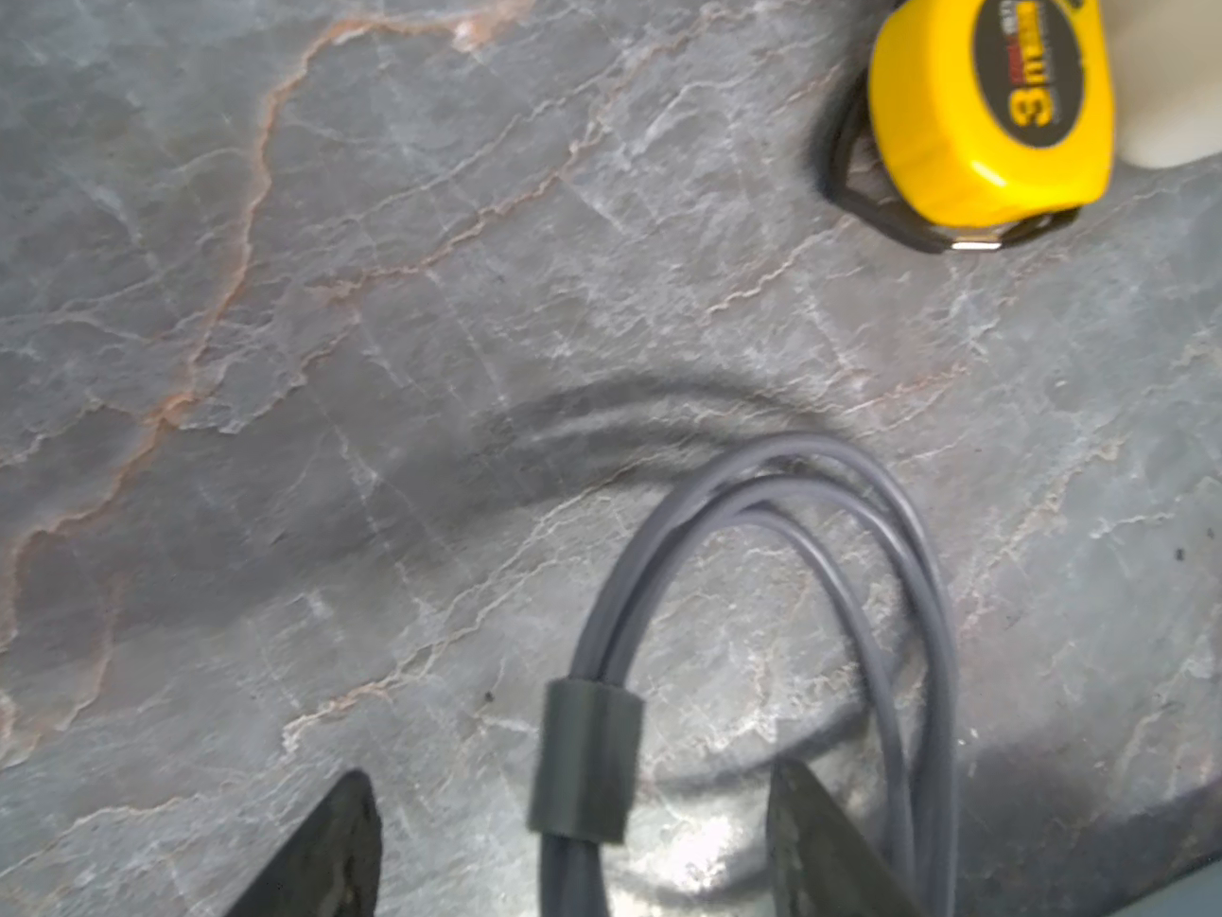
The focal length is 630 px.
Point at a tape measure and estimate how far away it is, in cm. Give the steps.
Pixel: (984, 96)
Edges: (855, 92), (1111, 92)
Size in the image = 1111 - 855 = 256 px
Real size: about 5.8 cm
Depth = focal length * real size / size in the image = 630 * 5.8 / 256 = 14.3 cm
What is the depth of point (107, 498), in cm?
12.3
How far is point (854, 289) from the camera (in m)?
0.16
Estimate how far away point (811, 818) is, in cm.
8.1
